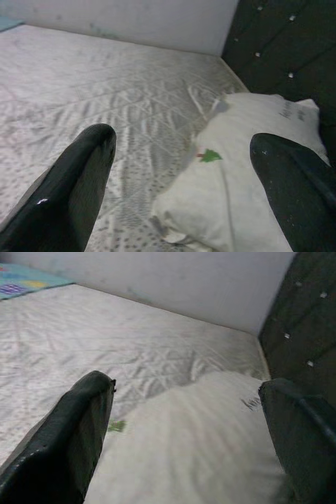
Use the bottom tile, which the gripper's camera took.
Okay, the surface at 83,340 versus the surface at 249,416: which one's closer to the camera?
surface at 249,416

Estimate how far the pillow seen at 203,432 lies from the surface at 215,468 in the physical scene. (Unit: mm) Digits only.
63

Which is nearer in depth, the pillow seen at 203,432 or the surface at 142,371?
pillow seen at 203,432

